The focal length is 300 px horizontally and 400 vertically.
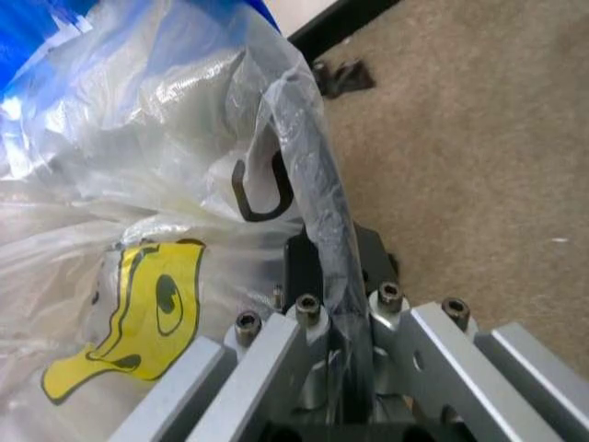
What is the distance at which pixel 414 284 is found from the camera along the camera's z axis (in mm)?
337

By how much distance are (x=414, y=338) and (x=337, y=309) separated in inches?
0.89

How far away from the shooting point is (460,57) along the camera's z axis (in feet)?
1.193

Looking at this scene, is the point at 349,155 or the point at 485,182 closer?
the point at 485,182

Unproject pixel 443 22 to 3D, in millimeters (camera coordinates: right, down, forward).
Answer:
(197, -196, 383)

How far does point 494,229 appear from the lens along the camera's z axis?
30.8 cm

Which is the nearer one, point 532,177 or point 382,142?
point 532,177

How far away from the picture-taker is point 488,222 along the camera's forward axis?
313 millimetres

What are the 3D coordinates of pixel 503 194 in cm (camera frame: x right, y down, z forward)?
(22.3, -2.3, 31.1)

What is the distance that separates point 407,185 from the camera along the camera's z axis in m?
0.367

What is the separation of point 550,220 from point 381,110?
0.686ft

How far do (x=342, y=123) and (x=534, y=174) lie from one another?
229 millimetres

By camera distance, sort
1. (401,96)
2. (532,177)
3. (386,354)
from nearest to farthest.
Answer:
(386,354) → (532,177) → (401,96)

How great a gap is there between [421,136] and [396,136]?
30 mm

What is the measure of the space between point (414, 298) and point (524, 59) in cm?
23.3

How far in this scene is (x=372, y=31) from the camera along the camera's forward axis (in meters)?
0.435

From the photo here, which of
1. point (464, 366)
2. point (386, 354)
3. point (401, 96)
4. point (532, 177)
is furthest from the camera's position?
point (401, 96)

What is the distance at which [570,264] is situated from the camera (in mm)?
270

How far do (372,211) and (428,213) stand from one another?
2.63 inches

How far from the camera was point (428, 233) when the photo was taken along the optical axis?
342 millimetres

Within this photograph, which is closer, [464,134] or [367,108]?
[464,134]

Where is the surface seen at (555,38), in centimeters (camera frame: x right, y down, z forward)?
(28.2, -14.9, 31.6)

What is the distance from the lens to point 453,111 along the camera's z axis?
35.6cm
